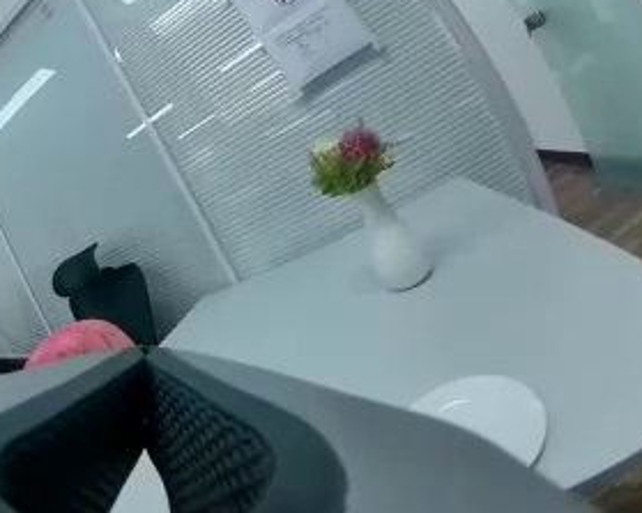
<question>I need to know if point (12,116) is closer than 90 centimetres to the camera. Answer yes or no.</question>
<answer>no</answer>
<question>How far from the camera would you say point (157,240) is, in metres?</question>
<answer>Somewhere near 1.295 metres.</answer>
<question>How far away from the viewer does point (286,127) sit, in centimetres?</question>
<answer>I'd say 116.4 centimetres.</answer>
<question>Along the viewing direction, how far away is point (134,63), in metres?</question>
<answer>Looks like 1.068 metres.</answer>
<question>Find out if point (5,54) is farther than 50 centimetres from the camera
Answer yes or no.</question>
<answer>yes</answer>
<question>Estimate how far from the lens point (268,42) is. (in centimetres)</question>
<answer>About 106.6 centimetres from the camera.</answer>
